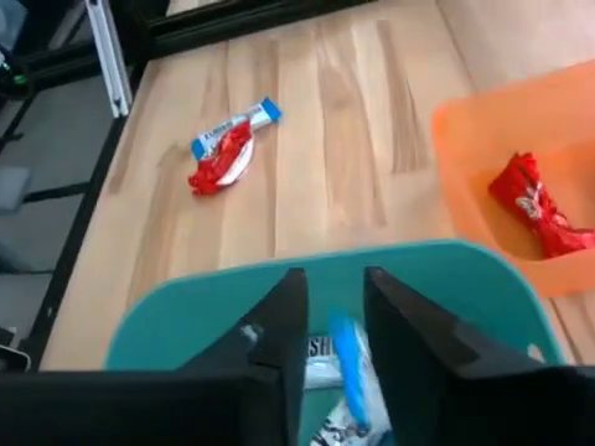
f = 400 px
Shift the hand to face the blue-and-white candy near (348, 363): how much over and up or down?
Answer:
Right: 0.5 inches, down: 3.7 inches.
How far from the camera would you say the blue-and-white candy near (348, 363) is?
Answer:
About 8.6 inches.
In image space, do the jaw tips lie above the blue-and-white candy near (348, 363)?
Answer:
Yes.
